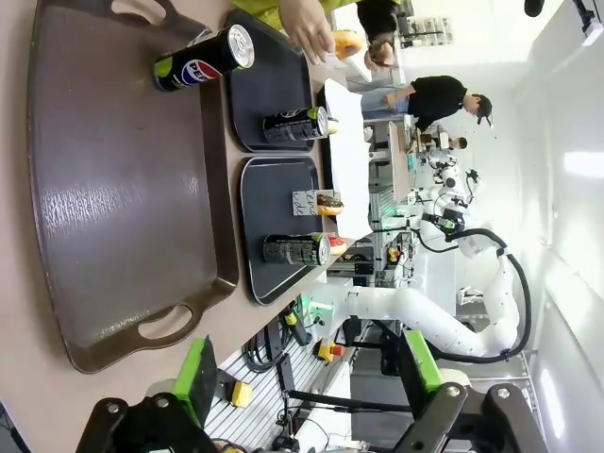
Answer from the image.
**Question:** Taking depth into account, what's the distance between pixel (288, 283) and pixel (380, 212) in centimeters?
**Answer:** Approximately 229 cm.

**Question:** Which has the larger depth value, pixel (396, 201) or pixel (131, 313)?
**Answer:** Pixel (396, 201) is the farther one.

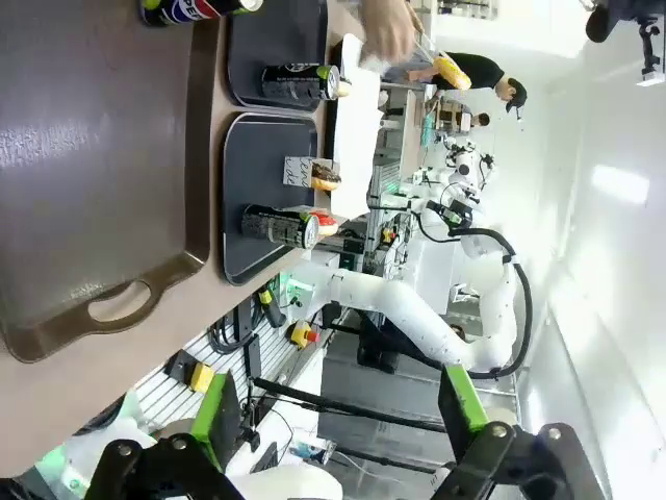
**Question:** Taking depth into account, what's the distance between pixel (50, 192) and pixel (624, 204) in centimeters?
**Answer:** Approximately 290 cm.

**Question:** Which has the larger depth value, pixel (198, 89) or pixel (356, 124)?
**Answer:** Pixel (356, 124) is the farther one.

